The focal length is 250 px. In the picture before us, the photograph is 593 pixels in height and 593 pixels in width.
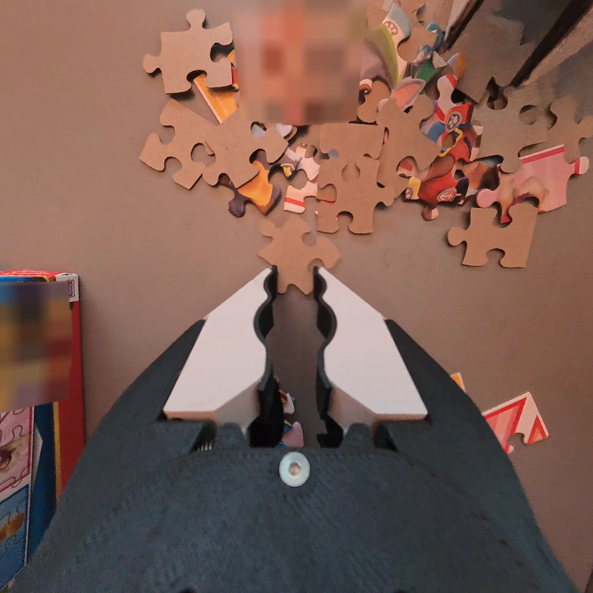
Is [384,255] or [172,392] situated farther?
[384,255]

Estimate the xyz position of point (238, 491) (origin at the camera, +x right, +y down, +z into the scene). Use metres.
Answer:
(-0.011, 0.036, 0.046)

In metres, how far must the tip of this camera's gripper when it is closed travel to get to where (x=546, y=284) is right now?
0.156

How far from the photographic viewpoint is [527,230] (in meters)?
0.150

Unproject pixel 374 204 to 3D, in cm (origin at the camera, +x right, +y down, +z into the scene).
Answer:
(4.6, -5.4, 14.6)

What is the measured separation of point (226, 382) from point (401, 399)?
48 mm

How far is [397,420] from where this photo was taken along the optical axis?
0.062 m

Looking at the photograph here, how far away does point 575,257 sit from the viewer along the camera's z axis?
0.501 feet

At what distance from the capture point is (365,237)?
0.501 feet

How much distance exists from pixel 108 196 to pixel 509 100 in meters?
0.237

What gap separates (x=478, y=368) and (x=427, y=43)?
7.27 inches

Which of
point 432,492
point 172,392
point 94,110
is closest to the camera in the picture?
point 432,492

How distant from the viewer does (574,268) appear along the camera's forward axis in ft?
0.503

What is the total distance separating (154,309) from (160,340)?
20 mm

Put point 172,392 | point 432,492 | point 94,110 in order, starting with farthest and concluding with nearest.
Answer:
point 94,110
point 172,392
point 432,492

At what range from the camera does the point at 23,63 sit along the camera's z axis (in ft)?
0.464

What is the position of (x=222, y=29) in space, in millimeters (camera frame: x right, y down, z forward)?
(-41, -146, 136)

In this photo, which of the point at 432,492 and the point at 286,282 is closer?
the point at 432,492

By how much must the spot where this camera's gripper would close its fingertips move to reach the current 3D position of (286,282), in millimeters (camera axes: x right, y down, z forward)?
(-7, 7, 2)

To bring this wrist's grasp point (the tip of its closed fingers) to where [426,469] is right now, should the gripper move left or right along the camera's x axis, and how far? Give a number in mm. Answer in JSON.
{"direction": "right", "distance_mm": 26}

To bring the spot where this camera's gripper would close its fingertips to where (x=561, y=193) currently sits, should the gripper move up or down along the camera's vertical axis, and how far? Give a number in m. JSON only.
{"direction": "up", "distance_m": 0.045}

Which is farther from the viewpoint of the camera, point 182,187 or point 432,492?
point 182,187

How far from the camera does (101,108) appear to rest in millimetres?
144

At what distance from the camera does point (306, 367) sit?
162mm

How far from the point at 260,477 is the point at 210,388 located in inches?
1.13

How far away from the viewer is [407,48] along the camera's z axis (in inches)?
4.97

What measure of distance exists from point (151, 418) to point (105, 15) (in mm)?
214
